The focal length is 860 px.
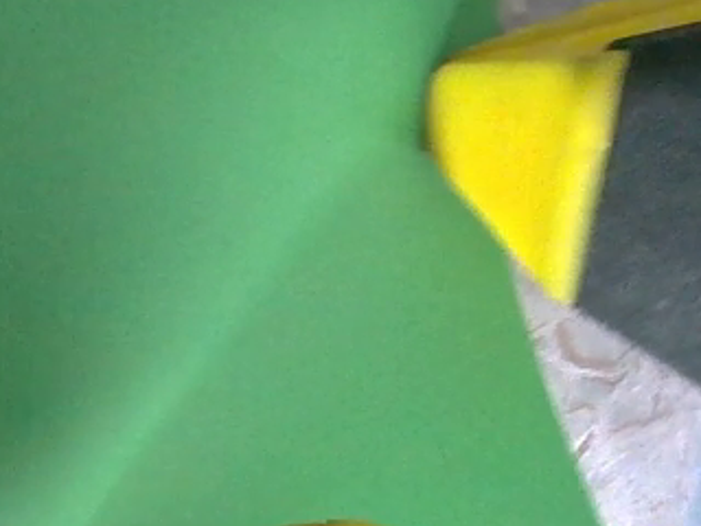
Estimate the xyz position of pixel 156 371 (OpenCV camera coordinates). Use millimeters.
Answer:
(-25, 14, 110)

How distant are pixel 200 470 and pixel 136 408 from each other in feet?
0.06

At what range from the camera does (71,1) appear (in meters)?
0.09

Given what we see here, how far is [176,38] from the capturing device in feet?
0.32

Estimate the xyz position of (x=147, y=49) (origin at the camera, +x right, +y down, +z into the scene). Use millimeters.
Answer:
(-23, -24, 95)

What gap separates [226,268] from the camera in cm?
11.5

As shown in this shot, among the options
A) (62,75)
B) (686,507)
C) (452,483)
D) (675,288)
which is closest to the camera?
(62,75)

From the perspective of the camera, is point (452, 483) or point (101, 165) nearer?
point (101, 165)

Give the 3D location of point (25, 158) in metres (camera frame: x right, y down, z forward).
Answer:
(-0.034, -0.011, 0.088)

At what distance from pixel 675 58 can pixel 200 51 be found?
55 millimetres

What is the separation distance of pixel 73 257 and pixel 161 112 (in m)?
0.02

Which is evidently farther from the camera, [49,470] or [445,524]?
[445,524]

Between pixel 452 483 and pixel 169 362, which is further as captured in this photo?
pixel 452 483

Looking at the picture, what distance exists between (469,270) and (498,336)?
0.87 inches

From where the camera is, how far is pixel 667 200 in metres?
0.11

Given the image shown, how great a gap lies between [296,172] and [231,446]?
4.1 cm

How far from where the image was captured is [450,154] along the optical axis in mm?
134

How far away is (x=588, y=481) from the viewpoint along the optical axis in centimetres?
24.2

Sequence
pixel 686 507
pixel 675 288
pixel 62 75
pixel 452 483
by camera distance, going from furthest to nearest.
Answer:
pixel 686 507 → pixel 452 483 → pixel 675 288 → pixel 62 75

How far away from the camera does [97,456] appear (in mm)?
107

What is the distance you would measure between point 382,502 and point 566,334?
6.6cm

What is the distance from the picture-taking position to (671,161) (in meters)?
0.10

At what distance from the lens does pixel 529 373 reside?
192 mm
